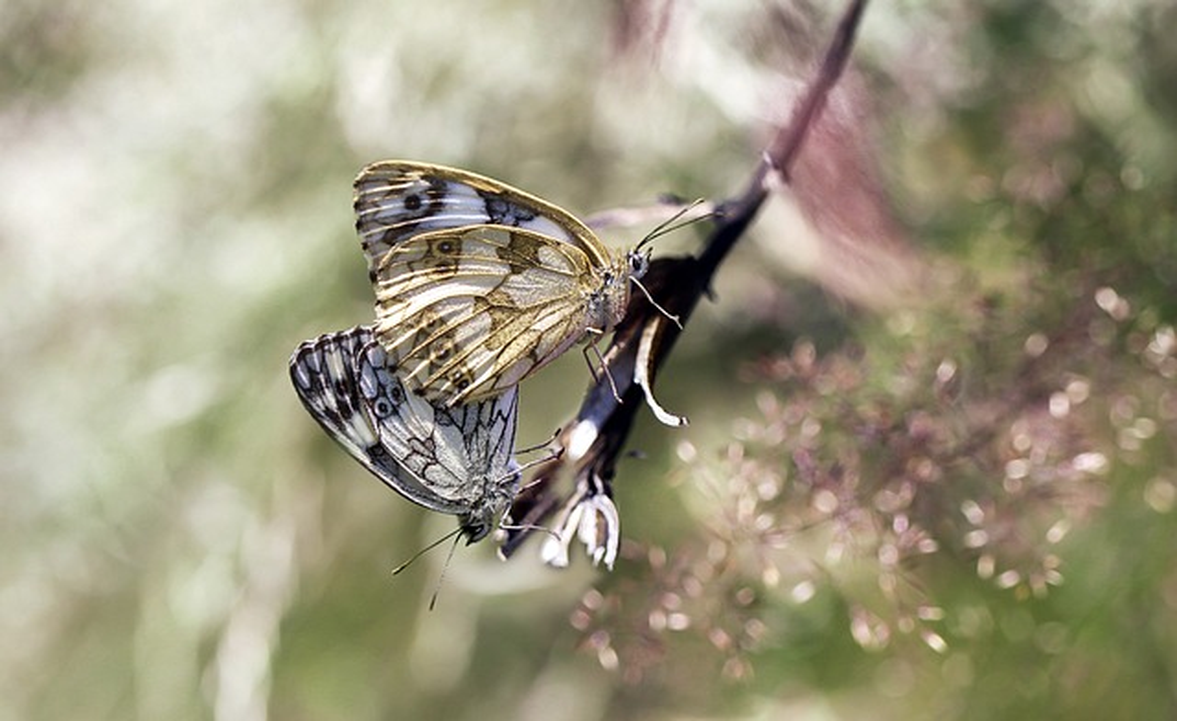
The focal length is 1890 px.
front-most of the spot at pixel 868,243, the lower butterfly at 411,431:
the lower butterfly at 411,431
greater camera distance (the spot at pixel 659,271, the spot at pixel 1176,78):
the spot at pixel 1176,78
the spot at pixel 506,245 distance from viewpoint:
199 millimeters
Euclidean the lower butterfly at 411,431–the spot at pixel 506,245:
22 millimeters
